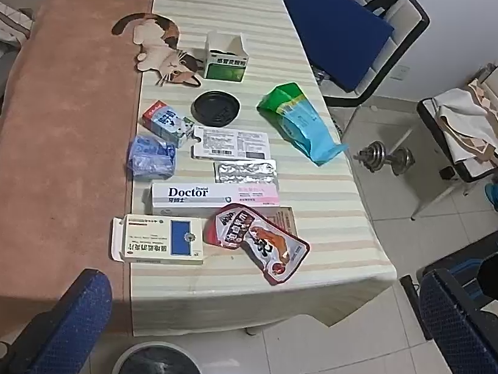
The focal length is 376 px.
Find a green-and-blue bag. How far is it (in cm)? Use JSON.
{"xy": [301, 123], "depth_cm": 75.0}
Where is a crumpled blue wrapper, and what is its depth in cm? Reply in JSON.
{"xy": [152, 157], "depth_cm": 61.5}
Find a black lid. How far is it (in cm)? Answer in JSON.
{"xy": [217, 106], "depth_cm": 75.9}
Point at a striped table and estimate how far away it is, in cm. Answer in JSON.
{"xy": [322, 236], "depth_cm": 65.2}
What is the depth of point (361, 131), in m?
1.98
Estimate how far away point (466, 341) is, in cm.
8.0
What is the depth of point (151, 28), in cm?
86.5
